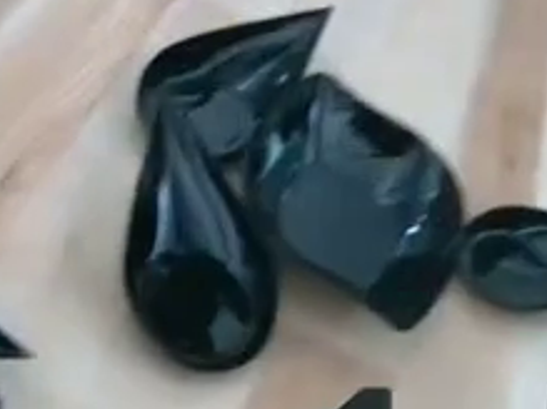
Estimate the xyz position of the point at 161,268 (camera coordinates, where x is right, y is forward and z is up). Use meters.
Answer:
(-0.034, 0.260, -0.020)

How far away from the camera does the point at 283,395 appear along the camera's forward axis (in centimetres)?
25.8

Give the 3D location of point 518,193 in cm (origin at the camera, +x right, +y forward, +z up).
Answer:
(11.0, 35.5, 0.5)

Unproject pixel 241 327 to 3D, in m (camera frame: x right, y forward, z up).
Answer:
(-0.010, 0.259, -0.039)

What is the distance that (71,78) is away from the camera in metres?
0.31

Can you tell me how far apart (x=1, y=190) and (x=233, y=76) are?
0.303 feet

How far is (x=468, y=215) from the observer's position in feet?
1.10

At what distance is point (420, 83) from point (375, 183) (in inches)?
3.84

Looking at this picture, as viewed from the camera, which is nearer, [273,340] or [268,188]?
[273,340]

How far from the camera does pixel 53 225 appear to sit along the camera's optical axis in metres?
0.27

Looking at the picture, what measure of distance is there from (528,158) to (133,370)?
0.711 ft

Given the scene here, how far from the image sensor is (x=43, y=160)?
285 mm

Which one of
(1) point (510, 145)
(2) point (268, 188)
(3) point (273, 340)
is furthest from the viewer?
(1) point (510, 145)

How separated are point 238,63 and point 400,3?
13.1 cm

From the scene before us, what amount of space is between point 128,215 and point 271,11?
0.14 metres

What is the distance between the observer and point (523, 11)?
1.476 ft

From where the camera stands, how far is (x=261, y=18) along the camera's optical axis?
368mm

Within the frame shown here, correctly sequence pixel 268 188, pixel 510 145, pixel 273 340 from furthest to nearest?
pixel 510 145
pixel 268 188
pixel 273 340

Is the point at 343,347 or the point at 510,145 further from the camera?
the point at 510,145

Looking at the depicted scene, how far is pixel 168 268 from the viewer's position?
0.26 metres

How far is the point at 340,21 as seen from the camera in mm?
386

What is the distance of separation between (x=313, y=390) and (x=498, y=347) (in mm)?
80
